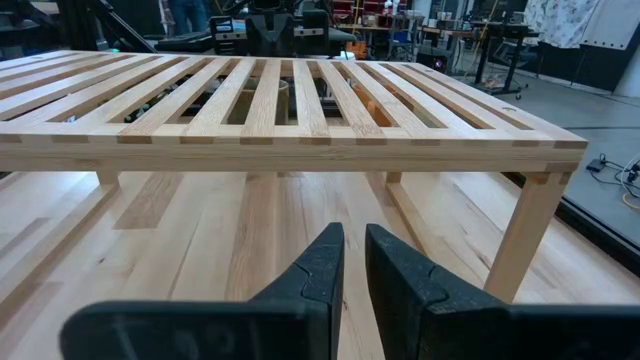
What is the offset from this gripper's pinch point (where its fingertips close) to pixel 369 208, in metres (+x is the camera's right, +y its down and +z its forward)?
(0.055, 0.018, 0.320)

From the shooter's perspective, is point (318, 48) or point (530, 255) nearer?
point (530, 255)

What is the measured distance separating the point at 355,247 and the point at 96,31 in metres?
0.671

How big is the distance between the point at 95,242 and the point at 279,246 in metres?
0.198

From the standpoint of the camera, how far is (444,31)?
12.280 feet

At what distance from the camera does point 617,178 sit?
2.302 m

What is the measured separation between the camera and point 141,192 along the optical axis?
439 mm

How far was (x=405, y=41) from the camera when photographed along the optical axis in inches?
154.14

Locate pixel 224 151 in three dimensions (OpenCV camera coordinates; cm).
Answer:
(-4.6, -1.4, 15.5)

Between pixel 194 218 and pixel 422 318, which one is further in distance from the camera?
pixel 194 218

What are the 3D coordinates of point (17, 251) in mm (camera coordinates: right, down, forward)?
(-309, 72, 328)

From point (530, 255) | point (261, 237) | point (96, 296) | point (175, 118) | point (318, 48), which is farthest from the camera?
point (318, 48)

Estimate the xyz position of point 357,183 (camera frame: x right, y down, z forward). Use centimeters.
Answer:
(5.7, 0.4, 48.9)

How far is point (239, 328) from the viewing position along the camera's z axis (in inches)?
1.37

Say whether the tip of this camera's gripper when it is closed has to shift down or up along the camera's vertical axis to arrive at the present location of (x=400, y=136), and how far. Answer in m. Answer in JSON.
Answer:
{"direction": "up", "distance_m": 0.041}

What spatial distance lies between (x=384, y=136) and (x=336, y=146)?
2.5 cm

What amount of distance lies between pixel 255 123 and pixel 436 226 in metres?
0.300

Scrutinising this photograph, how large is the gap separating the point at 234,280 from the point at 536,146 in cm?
25.9

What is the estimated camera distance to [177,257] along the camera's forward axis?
0.328 meters

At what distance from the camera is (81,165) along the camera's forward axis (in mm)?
153

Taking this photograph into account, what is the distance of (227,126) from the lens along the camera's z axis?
16.4 cm

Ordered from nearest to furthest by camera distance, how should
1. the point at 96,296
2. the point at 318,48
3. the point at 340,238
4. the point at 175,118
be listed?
1. the point at 340,238
2. the point at 175,118
3. the point at 96,296
4. the point at 318,48

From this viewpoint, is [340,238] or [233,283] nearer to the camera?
[340,238]

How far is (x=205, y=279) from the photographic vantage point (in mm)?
301

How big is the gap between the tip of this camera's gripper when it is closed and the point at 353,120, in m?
0.091

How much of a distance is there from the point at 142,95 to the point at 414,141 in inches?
6.84

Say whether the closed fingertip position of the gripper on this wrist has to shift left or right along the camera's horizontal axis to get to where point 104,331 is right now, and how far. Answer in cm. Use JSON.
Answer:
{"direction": "left", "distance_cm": 3.4}
